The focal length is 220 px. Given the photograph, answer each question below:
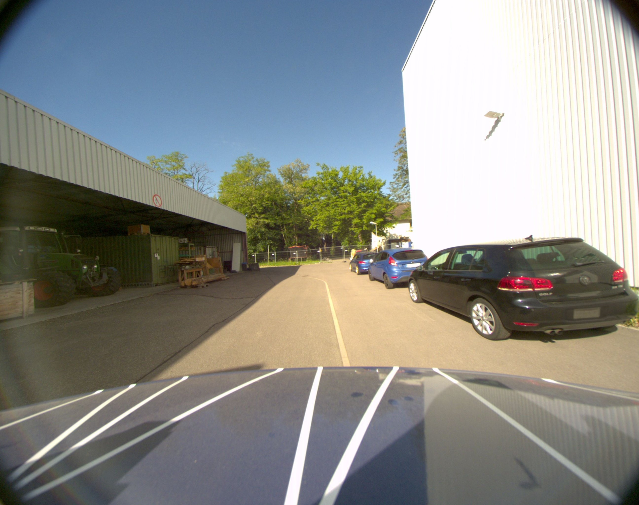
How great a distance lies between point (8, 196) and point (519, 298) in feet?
61.9

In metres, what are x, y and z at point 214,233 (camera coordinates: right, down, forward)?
(-10.90, -2.18, 22.93)

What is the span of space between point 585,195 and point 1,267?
1824cm

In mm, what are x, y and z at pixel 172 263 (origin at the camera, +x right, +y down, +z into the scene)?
(-9222, 553, 14008)

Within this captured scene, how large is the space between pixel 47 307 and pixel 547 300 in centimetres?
1291

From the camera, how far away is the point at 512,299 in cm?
290

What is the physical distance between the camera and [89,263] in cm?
875

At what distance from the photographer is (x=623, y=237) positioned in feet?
16.9

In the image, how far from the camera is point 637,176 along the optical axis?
487 cm

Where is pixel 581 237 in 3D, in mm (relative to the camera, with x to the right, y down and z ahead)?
(6929, -478, 5952)

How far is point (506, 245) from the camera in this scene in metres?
8.39

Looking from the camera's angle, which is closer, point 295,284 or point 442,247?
point 295,284

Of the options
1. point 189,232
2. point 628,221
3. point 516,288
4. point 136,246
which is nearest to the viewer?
point 516,288

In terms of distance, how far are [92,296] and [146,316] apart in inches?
209

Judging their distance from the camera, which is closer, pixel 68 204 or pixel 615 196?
pixel 615 196

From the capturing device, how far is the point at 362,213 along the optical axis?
114ft

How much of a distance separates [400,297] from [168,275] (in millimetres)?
13380

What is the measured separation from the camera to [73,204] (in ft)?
40.0

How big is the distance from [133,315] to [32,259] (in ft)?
18.5

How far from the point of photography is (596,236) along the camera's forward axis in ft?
18.5

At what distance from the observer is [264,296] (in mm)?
8718

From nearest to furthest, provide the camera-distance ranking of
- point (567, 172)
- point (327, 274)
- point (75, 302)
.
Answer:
point (567, 172) → point (75, 302) → point (327, 274)

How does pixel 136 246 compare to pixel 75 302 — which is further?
pixel 136 246
